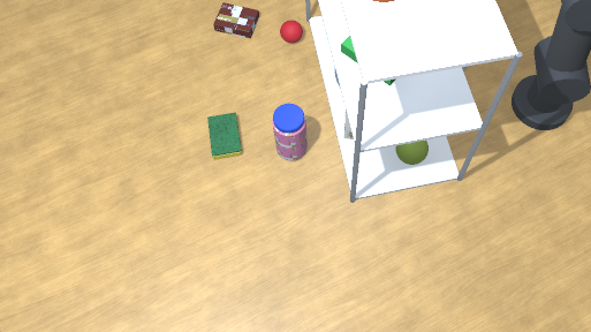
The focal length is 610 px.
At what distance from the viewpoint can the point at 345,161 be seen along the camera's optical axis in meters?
1.379

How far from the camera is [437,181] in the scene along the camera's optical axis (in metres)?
1.349

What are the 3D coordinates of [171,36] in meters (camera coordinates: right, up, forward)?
(-0.311, 0.326, 1.554)

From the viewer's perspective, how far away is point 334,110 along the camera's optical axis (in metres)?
1.435

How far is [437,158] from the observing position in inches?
54.00

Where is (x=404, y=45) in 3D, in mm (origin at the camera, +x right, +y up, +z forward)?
(169, 186, 929)

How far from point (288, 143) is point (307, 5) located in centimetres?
39.8

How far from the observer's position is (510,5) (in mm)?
1551

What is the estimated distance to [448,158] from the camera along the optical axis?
4.496ft

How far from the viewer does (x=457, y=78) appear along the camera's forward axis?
1.178m

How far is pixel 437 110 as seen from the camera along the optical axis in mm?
1151

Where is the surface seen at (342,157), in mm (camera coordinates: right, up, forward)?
(107, 20, 1384)

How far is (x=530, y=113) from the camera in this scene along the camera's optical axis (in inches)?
54.25
